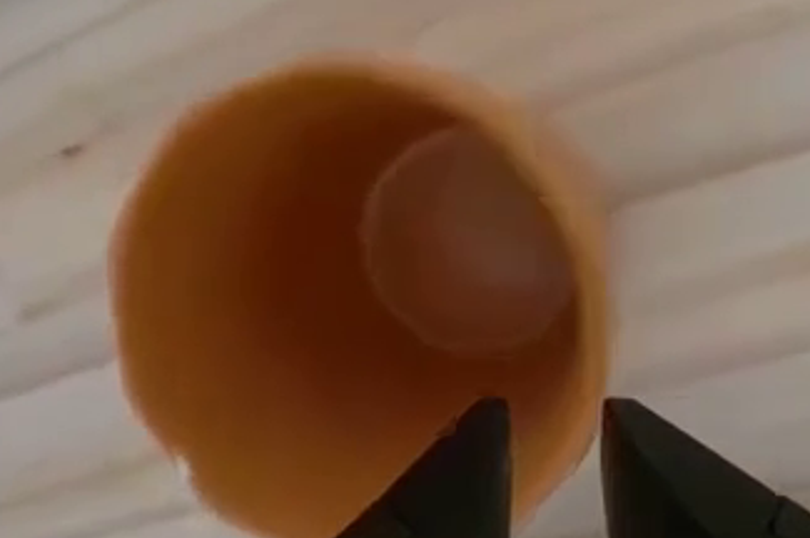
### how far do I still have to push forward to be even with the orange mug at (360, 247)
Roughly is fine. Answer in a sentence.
Looking down the gripper's axis, the fingertips are behind the orange mug at (360, 247) by 12 centimetres.

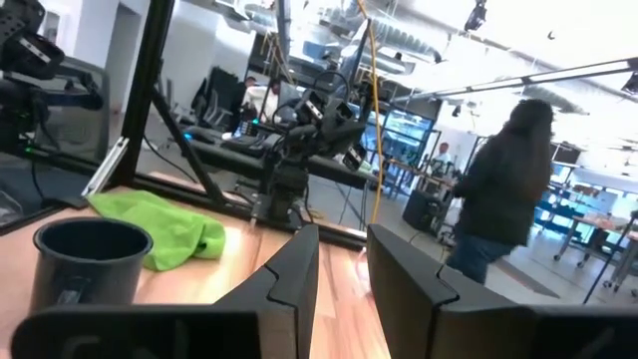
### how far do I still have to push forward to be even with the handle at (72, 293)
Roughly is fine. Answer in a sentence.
Looking down the gripper's axis, the fingertips are behind the handle at (72, 293) by 13 centimetres.

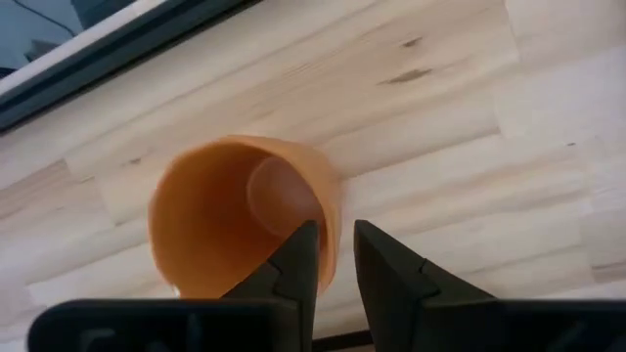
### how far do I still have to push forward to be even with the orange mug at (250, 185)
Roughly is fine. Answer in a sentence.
Looking down the gripper's axis, the fingertips are behind the orange mug at (250, 185) by 12 centimetres.

